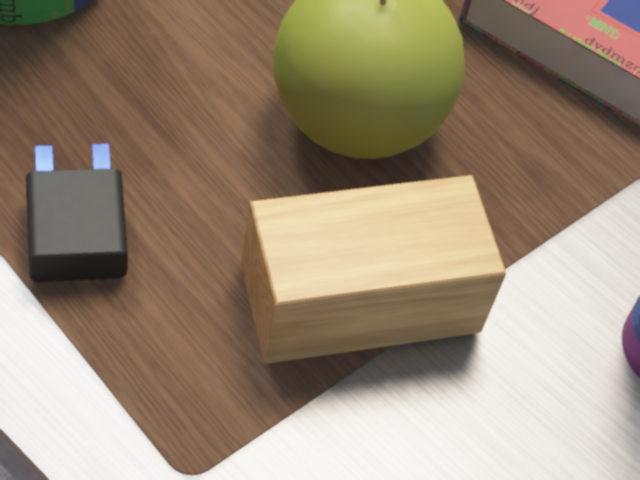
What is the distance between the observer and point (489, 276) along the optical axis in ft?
1.768

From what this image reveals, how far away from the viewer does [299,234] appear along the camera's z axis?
53.8 cm

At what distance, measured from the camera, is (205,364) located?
55.3 cm

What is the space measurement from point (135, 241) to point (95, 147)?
41 millimetres

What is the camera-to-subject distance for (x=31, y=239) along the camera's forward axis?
55.3 centimetres

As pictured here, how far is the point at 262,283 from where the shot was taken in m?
0.540

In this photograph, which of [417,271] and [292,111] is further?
[292,111]

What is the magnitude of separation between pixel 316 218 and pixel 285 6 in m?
0.149

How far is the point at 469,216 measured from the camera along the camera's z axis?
551mm

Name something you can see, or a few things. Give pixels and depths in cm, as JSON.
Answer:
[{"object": "block", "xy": [369, 267], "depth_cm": 53.3}]

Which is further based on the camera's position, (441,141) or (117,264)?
(441,141)

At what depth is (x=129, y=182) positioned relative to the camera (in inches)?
23.40

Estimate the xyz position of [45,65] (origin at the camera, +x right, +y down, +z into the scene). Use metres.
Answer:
(-0.114, -0.073, 0.622)

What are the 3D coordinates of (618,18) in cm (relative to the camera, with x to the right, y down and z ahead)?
(12.8, -9.5, 64.1)

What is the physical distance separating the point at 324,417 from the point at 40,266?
0.119 meters

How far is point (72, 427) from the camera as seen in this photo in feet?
1.753

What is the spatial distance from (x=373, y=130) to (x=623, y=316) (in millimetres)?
124
